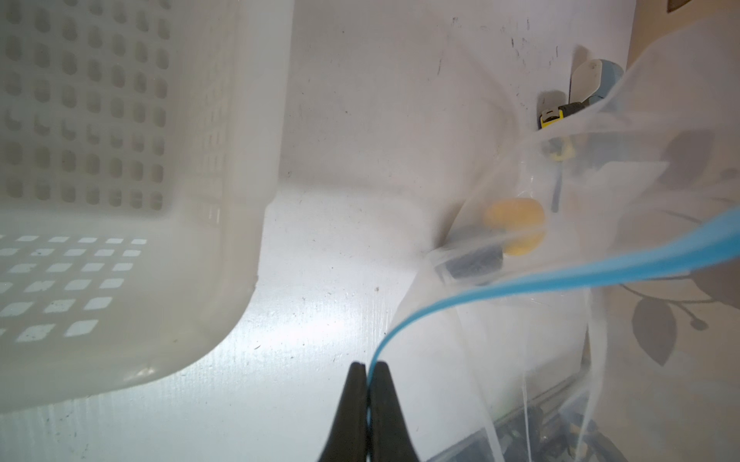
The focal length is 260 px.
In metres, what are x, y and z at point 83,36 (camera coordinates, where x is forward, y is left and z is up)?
(0.140, 0.155, 0.099)

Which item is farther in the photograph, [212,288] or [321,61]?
[321,61]

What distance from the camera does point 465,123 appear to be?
284mm

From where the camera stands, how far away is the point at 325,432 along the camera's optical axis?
0.811 feet

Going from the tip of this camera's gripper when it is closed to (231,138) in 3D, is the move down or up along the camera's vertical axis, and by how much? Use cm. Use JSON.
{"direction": "up", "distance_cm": 8.2}

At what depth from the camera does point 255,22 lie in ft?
0.297

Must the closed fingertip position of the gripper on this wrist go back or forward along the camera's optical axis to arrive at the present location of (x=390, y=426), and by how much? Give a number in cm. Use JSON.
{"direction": "back", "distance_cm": 3.0}

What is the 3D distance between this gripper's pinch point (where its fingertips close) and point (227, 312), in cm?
5.7

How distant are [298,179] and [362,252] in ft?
0.277

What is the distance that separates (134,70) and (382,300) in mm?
242

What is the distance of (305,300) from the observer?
8.70 inches

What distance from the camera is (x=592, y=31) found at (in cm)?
38.5

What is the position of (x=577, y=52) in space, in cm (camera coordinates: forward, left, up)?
(37.3, -30.3, 24.2)

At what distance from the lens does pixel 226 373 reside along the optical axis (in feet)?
0.650

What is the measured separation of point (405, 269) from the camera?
0.269 m

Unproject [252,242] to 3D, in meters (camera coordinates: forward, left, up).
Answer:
(0.098, 0.045, -0.004)

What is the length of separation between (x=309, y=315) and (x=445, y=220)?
0.171 metres

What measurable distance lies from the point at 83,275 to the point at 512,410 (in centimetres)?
52.0

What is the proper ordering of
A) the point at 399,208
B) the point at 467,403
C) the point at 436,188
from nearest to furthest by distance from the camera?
the point at 399,208, the point at 436,188, the point at 467,403

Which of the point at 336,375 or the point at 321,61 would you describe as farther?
the point at 336,375

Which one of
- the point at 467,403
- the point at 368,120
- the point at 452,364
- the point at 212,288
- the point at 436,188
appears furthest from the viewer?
the point at 467,403

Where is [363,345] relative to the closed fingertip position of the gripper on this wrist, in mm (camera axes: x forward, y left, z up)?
(162, 5, -56)

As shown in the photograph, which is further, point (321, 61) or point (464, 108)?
point (464, 108)

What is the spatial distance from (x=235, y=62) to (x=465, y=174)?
0.256 metres

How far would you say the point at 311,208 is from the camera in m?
0.213

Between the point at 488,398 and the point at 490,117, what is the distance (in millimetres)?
358

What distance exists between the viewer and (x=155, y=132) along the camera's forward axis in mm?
159
